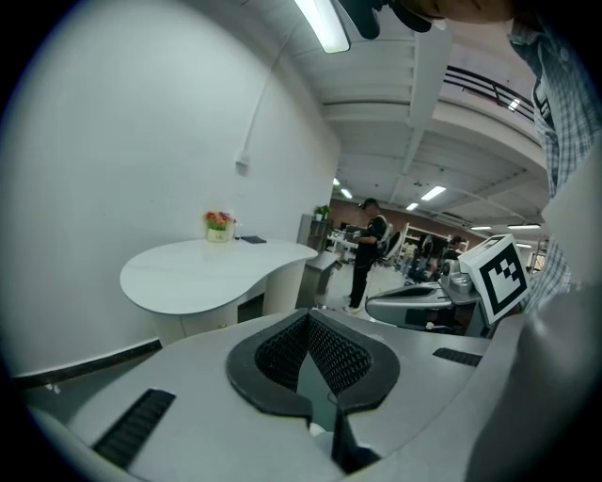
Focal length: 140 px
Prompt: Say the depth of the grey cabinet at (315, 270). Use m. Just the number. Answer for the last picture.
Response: 1.76

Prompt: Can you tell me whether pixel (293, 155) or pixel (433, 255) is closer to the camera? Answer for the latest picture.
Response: pixel (293, 155)

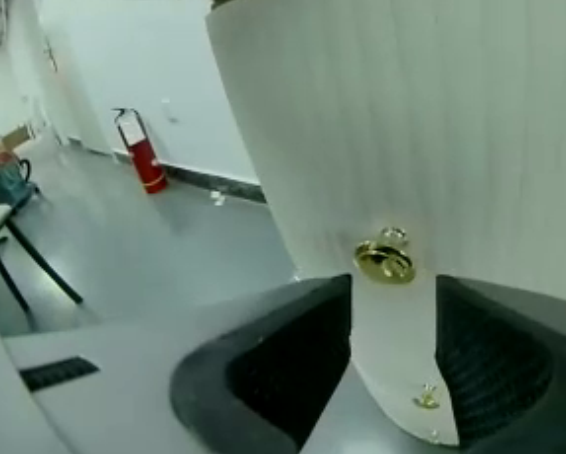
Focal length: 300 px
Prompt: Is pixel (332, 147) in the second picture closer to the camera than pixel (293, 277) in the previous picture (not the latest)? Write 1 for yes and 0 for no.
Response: 1

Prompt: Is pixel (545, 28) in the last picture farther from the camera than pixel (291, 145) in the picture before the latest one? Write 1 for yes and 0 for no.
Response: 0

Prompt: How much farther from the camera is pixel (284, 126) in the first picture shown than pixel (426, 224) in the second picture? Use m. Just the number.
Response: 1.01

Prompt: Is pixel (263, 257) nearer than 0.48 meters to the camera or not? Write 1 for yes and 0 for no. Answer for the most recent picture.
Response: 0

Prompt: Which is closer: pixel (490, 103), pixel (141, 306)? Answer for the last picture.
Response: pixel (490, 103)

